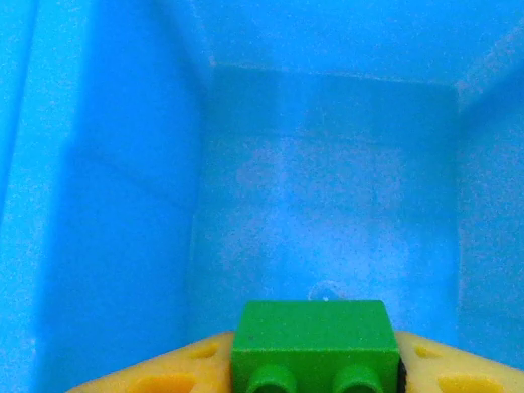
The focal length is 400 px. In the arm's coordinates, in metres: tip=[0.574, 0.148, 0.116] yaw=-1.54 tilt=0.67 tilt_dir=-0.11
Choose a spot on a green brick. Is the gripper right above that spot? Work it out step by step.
Green brick: pixel (314, 348)
Spot straight below the gripper: (315, 352)
Gap right in the image ≈ -0.003 m
Gap up in the image ≈ 0.005 m
Image right, in the arm's axes = (cos(yaw), sin(yaw)) = (cos(-1.54), sin(-1.54)) = (0.031, -1.000)
Image up, in the arm's axes = (-sin(yaw), cos(yaw)) = (1.000, 0.031)
Move = gap right · image right + gap up · image up = -0.003 · (0.031, -1.000) + 0.005 · (1.000, 0.031) = (0.005, 0.003) m
Target = tip + move = (0.574, 0.148) + (0.005, 0.003) = (0.579, 0.151) m
Distance to move = √(0.005² + 0.003²) = 0.006 m
Lined up (within 0.02 m)? 0.006 < 0.02, so yes
